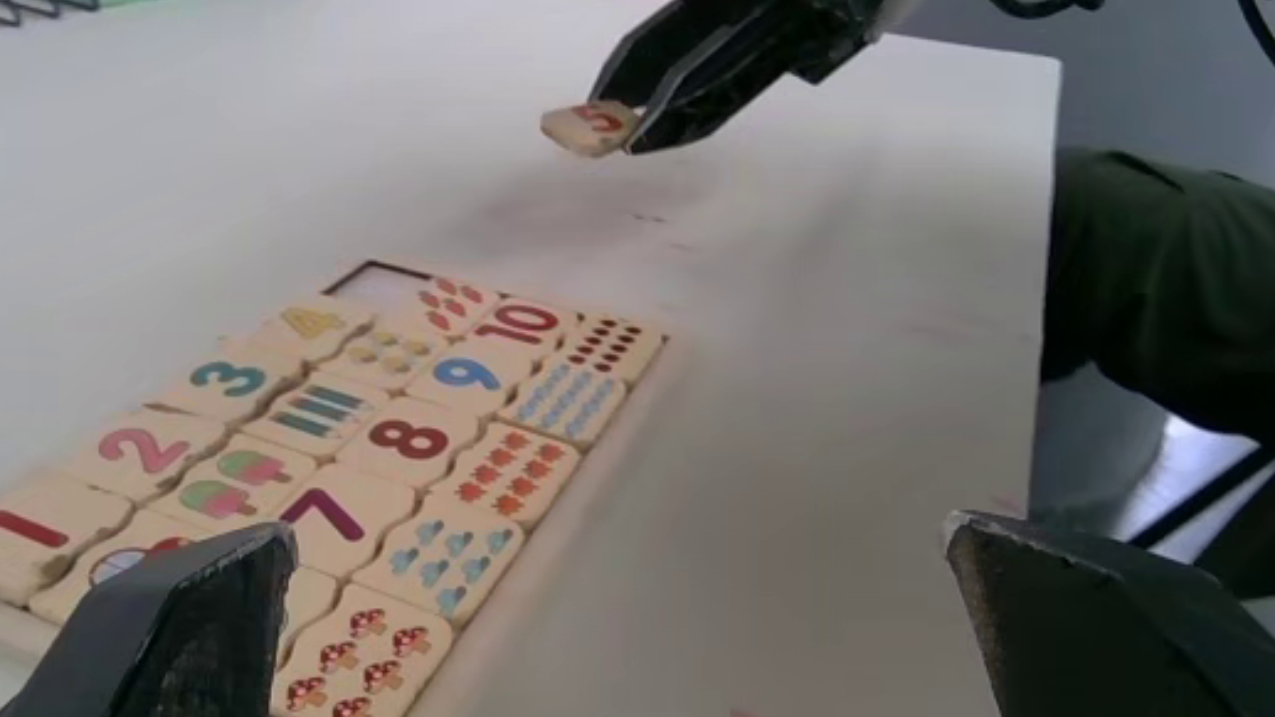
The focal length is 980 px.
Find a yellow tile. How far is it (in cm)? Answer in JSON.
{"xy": [514, 474], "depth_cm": 24.9}
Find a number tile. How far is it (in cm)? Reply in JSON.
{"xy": [361, 666], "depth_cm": 19.4}
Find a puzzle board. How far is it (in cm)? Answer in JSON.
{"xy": [437, 425], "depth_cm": 26.3}
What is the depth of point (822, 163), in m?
0.476
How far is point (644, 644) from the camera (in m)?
0.210
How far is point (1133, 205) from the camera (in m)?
0.812
